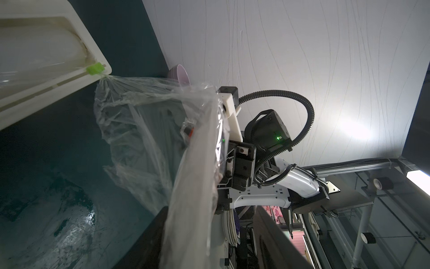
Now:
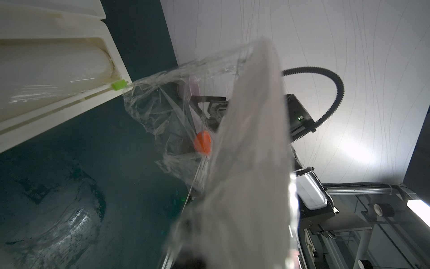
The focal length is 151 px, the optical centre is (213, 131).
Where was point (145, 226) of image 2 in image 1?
[143, 228]
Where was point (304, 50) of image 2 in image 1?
[294, 28]
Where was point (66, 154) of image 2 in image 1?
[42, 163]
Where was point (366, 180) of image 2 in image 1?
[365, 156]
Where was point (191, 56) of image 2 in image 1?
[177, 47]
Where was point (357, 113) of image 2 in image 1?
[353, 90]
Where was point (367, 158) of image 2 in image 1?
[365, 134]
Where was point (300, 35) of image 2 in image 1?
[289, 12]
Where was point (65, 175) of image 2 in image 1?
[43, 185]
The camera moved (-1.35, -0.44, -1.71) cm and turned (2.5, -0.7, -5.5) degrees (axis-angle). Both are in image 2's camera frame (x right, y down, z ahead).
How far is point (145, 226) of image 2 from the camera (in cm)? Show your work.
Match in image 1: (143, 228)
Lens distortion: small, but non-square pixels can throw off triangulation
Estimated depth ≈ 33.9 cm
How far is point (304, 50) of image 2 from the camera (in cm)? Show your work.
Match in image 1: (294, 28)
Lens distortion: small, but non-square pixels can throw off triangulation
Estimated depth ≈ 56.4 cm
